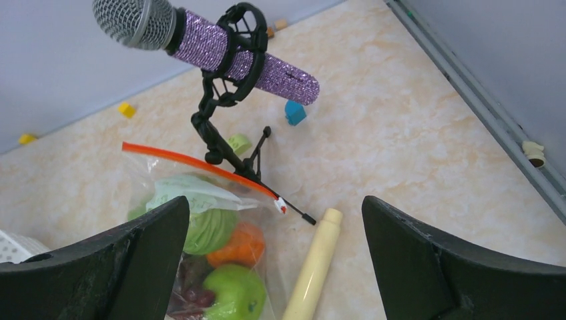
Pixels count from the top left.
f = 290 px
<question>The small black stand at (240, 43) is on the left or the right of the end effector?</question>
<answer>left</answer>
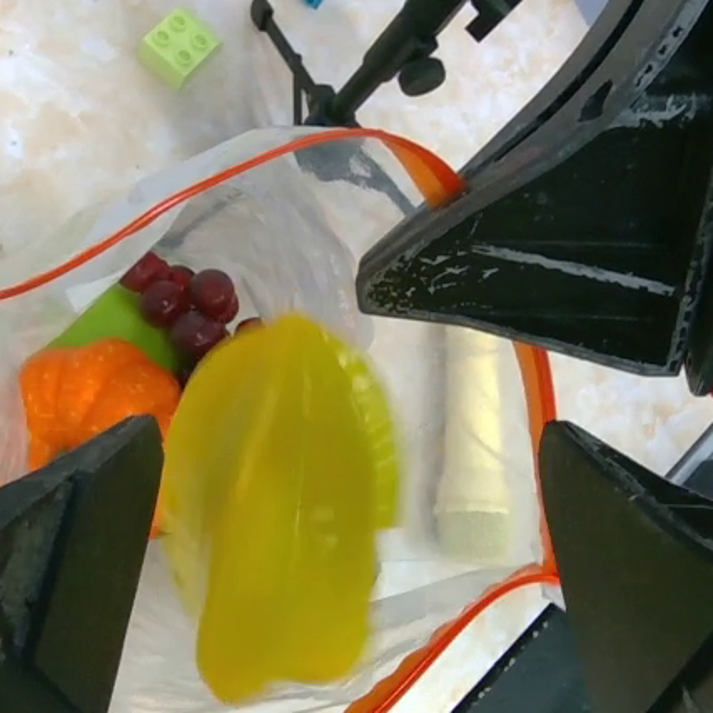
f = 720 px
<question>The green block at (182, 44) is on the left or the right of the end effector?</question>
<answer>left</answer>
